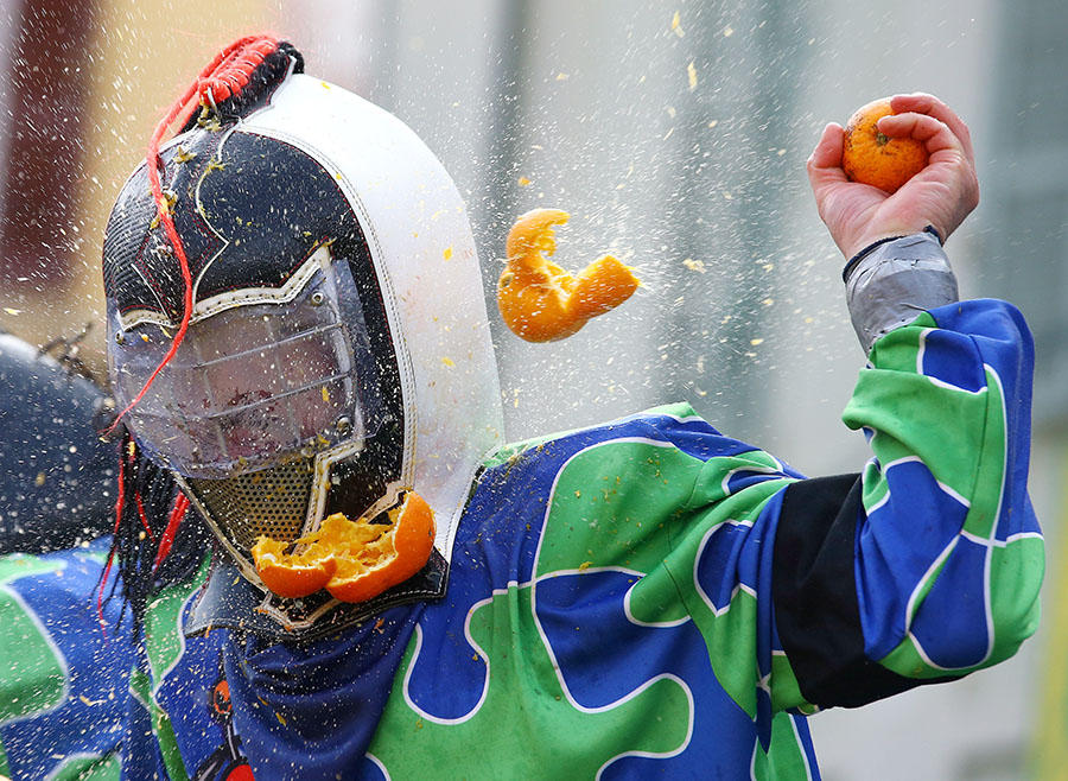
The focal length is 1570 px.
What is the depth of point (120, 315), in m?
1.159
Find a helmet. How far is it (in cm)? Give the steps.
Pixel: (303, 322)
Edges: (269, 46), (355, 616)
Size in the image = sqrt((355 - 269)**2 + (616 - 46)**2) = 576 px
True size ~ 41.9 cm
Depth = focal length * true size / size in the image = 1570 * 41.9 / 576 = 114.2 cm
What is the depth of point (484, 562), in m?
1.122
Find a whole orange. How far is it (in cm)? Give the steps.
Pixel: (879, 151)
Edges: (850, 118), (906, 181)
Size in the image = sqrt((906 - 850)**2 + (181 - 118)**2) = 84 px
True size ~ 5.7 cm
Depth = focal length * true size / size in the image = 1570 * 5.7 / 84 = 106.5 cm
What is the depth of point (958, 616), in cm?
93.1
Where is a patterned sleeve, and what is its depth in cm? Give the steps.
Pixel: (920, 518)
Edges: (856, 703), (991, 300)
Size in the image = sqrt((991 - 856)**2 + (703 - 300)**2) = 425 px
True size ~ 26.0 cm
Depth = focal length * true size / size in the image = 1570 * 26.0 / 425 = 96.0 cm
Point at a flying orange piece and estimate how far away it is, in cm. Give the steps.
Pixel: (551, 285)
Edges: (508, 260), (614, 308)
Size in the image = sqrt((614 - 508)**2 + (308 - 260)**2) = 116 px
True size ~ 8.6 cm
Depth = focal length * true size / size in the image = 1570 * 8.6 / 116 = 116.4 cm
